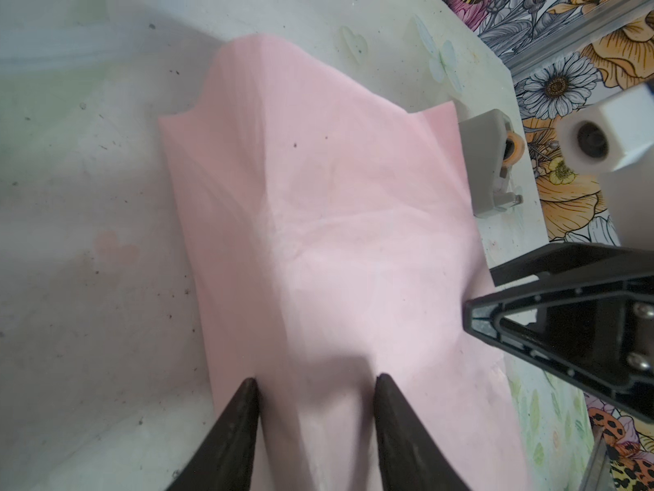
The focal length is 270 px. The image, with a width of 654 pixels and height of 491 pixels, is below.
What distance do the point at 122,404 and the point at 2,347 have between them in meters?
0.044

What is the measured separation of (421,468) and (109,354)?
0.120m

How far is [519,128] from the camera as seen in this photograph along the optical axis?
1.889ft

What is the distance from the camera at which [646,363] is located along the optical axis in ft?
0.411

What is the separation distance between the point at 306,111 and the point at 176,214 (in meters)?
0.085

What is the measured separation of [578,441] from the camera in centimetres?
47.2

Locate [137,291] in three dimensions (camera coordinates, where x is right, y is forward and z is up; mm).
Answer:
(-84, 120, -19)

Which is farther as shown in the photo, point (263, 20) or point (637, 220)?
point (263, 20)

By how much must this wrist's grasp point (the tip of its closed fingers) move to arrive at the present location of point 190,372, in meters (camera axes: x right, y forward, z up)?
(-0.060, 0.033, -0.007)

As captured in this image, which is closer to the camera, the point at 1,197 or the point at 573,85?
the point at 1,197

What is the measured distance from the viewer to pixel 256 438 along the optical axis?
8.8 centimetres

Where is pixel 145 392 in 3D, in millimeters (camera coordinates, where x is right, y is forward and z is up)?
(-77, 116, -58)

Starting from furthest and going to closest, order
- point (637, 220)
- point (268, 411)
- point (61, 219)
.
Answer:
point (637, 220) > point (61, 219) > point (268, 411)

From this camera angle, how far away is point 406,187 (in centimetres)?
12.0

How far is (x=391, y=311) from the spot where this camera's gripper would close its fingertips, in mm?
38

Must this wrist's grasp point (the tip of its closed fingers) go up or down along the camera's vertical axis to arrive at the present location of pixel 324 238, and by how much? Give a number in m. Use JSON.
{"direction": "up", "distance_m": 0.050}

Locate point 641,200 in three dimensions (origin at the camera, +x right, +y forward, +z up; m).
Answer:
(0.160, 0.146, 0.022)

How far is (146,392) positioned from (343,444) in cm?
8.9

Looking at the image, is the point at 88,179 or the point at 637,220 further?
the point at 637,220

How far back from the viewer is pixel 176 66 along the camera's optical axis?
0.145 m

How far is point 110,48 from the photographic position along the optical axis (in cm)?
12.6

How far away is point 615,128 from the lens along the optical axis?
13.1 cm

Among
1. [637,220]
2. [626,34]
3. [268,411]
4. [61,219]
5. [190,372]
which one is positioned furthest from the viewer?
[626,34]

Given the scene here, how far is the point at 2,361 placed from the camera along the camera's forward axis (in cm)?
9.2

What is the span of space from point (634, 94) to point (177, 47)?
0.226 metres

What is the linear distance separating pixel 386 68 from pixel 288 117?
0.251m

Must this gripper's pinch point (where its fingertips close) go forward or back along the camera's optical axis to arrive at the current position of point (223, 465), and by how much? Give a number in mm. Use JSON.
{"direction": "back", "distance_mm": 35}
